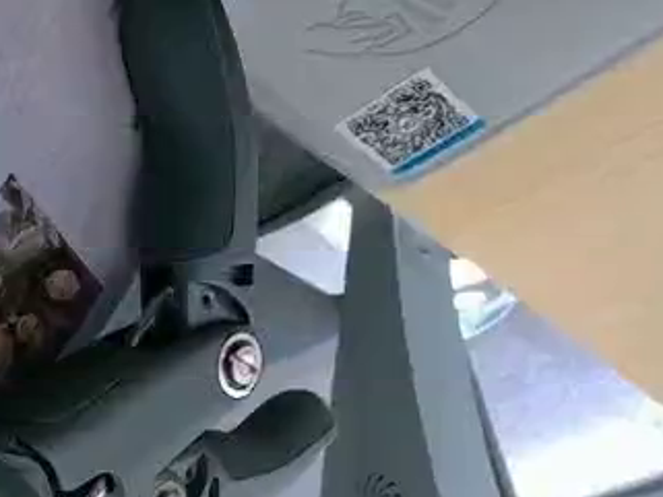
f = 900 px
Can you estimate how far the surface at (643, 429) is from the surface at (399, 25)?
Roughly 277 cm.
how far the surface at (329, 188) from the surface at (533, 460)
About 164 cm apart.
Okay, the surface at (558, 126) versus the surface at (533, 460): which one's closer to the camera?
Pretty sure it's the surface at (558, 126).
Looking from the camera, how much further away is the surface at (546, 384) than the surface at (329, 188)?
by 88 cm
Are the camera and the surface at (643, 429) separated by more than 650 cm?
No
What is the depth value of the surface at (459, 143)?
That's 19 cm.
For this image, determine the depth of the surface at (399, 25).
About 16 cm.
